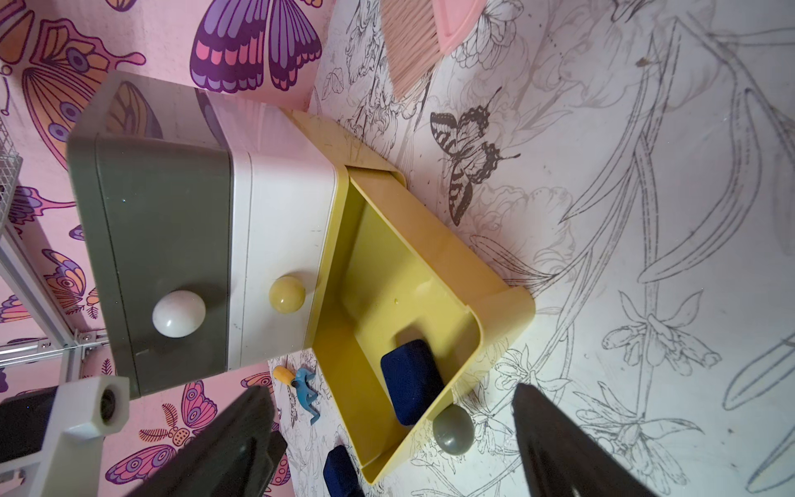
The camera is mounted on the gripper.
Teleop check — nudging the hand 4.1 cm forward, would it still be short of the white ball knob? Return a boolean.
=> True
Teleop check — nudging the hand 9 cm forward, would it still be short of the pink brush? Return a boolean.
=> True
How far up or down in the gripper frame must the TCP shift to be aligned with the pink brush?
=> Up 13.3 cm
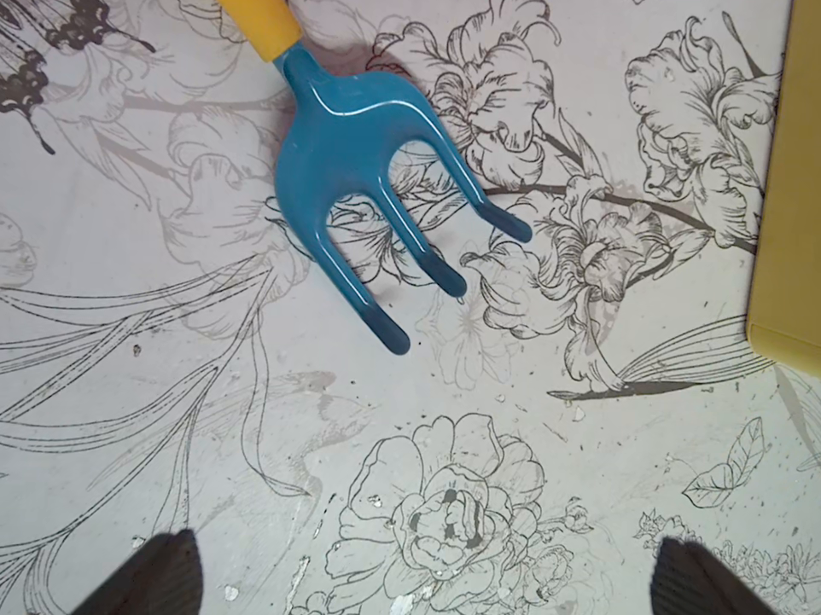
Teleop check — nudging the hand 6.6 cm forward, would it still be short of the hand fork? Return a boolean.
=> True
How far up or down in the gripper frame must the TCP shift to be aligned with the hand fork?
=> Up 3.1 cm
